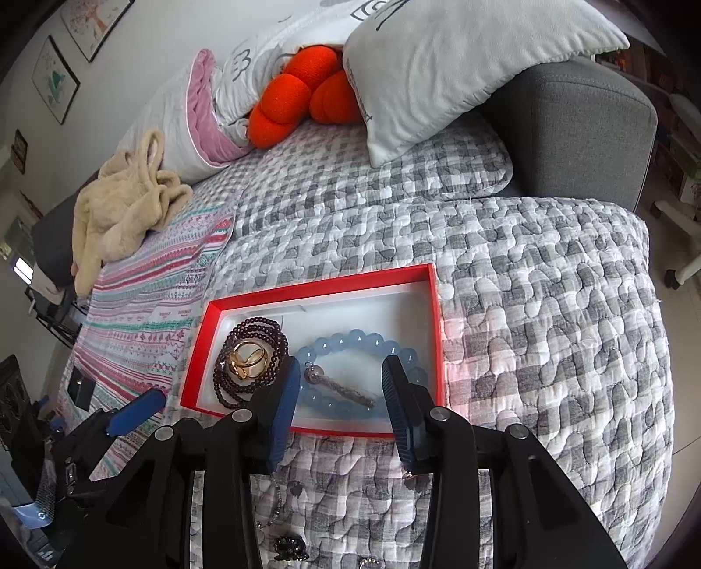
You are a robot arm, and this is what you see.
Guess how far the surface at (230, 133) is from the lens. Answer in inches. 25.1 inches
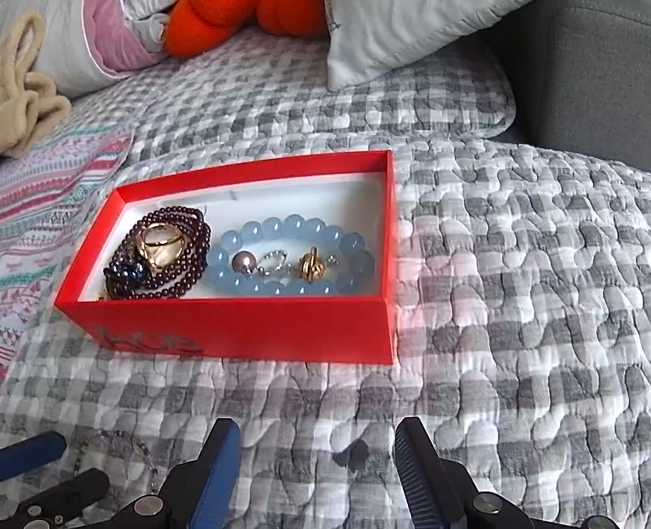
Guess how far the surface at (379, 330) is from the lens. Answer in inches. 6.3 inches
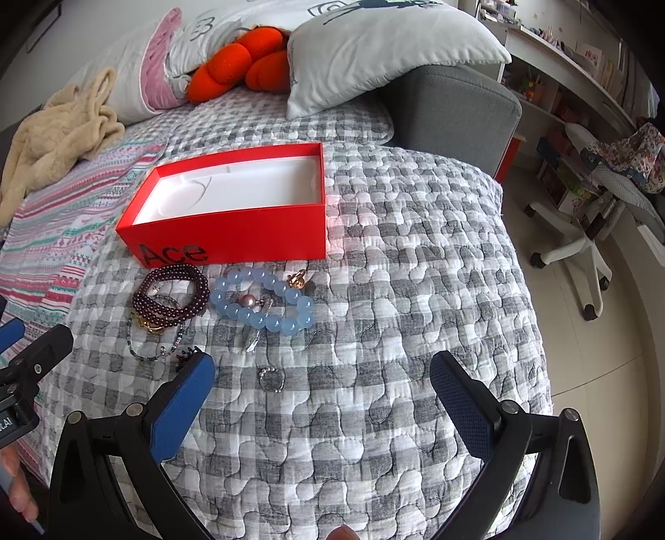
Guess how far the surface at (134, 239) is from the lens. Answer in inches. 6.8 inches
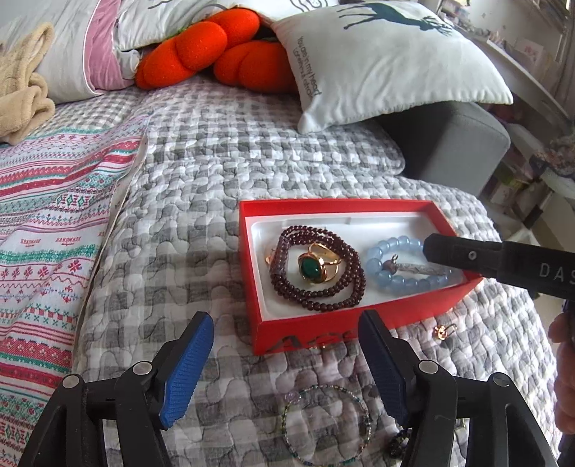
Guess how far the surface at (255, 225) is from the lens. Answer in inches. 7.3 inches
